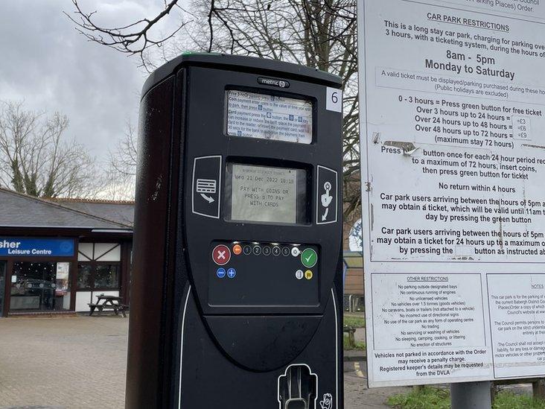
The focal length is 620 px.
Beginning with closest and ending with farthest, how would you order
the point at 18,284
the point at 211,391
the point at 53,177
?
the point at 211,391, the point at 18,284, the point at 53,177

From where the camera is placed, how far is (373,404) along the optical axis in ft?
26.8

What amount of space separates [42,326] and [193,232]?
1872 cm

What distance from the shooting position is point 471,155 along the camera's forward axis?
2125 millimetres

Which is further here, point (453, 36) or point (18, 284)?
point (18, 284)

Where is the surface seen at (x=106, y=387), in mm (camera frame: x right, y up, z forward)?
(-2475, -2725, 9292)

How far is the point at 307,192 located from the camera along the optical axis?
2.08 metres

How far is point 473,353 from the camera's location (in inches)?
80.7

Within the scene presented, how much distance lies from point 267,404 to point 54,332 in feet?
55.0

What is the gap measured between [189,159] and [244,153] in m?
0.18

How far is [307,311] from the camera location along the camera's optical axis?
2019 millimetres

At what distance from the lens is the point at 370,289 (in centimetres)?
196

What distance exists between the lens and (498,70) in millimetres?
2241

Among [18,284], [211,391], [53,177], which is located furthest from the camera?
[53,177]

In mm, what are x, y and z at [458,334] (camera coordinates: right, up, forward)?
(603, -421, 2031)

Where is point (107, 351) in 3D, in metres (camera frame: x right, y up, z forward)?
(-3.66, -3.26, 13.82)

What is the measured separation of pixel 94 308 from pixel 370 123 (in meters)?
22.7

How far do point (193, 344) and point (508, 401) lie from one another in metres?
6.66

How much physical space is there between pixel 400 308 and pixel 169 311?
2.38 feet

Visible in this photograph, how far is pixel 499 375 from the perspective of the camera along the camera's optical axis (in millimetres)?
2083

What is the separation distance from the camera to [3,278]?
850 inches

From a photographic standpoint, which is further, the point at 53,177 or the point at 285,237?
the point at 53,177
